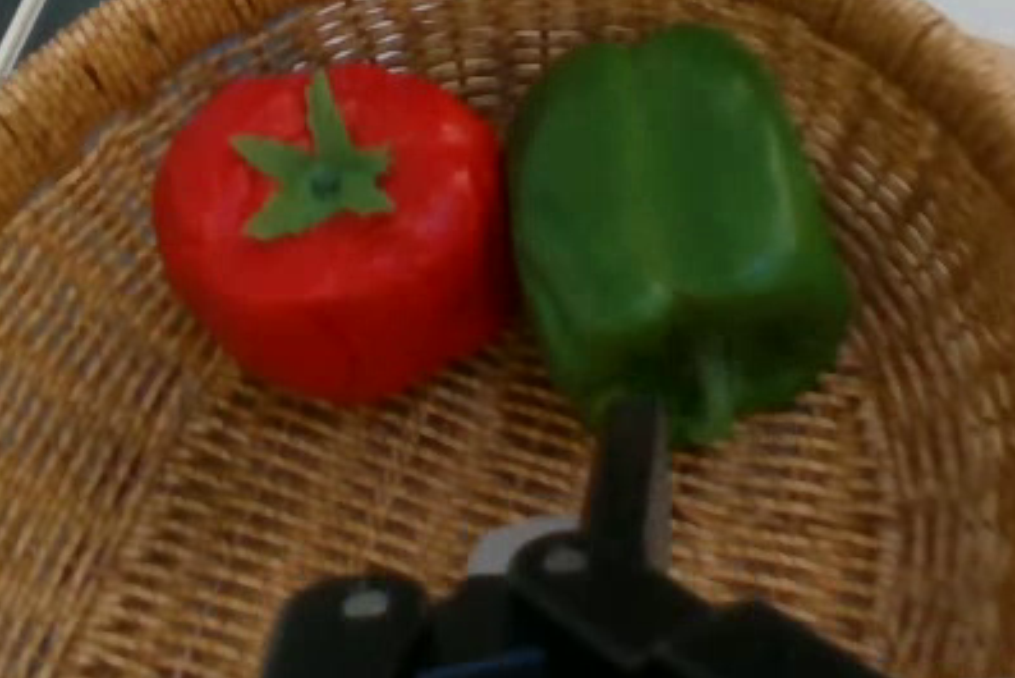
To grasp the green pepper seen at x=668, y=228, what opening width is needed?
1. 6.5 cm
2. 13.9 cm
1. 6.5 cm

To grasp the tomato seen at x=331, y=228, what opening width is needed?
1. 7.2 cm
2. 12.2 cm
1. 7.2 cm

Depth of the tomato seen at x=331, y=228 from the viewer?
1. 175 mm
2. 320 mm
2. 320 mm

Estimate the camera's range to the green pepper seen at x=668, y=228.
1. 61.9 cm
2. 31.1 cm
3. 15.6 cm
2. 31.1 cm

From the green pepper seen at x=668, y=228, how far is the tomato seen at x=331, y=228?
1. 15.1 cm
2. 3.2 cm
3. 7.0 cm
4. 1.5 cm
3. 7.0 cm

